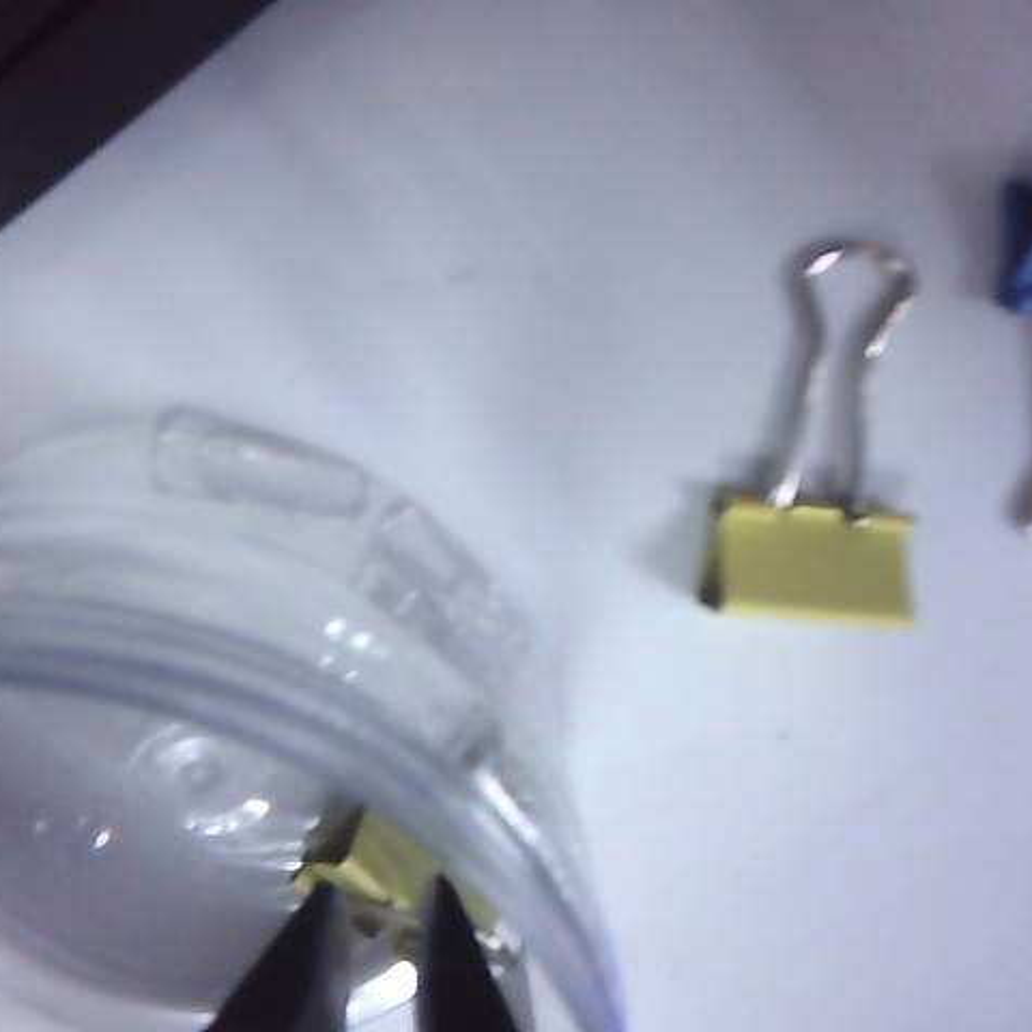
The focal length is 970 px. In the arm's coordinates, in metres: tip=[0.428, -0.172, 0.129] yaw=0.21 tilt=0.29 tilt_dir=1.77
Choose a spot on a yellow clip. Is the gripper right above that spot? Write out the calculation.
Yellow clip: at (364, 863)
Going straight down, the gripper lands at: (417, 727)
Error right in the image ≈ -0.007 m
Error up in the image ≈ -0.020 m
Image right, in the arm's axes = (cos(yaw), sin(yaw)) = (cos(0.21), sin(0.21)) = (0.978, 0.208)
Image up, in the arm's axes = (-sin(yaw), cos(yaw)) = (-0.208, 0.978)
Move = error right * image right + error up * image up = -0.007 * (0.978, 0.208) + (-0.020) * (-0.208, 0.978) = (-0.003, -0.021) m
Target = tip + move = (0.428, -0.172) + (-0.003, -0.021) = (0.425, -0.193) m
Length of the move = sqrt((-0.003)^2 + (-0.021)^2) = 0.021 m
Lined up (within 0.02 m)? 0.021 >= 0.02, so no
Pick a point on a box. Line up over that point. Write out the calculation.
Box: at (211, 648)
Going straight down, the gripper lands at: (417, 727)
Error right in the image ≈ -0.027 m
Error up in the image ≈ 0.011 m
Image right, in the arm's axes = (cos(yaw), sin(yaw)) = (cos(0.21), sin(0.21)) = (0.978, 0.208)
Image up, in the arm's axes = (-sin(yaw), cos(yaw)) = (-0.208, 0.978)
Move = error right * image right + error up * image up = -0.027 * (0.978, 0.208) + 0.011 * (-0.208, 0.978) = (-0.029, 0.005) m
Target = tip + move = (0.428, -0.172) + (-0.029, 0.005) = (0.399, -0.167) m
Length of the move = sqrt((-0.029)^2 + 0.005^2) = 0.029 m
Lined up already (within 0.02 m)? 0.029 >= 0.02, so no
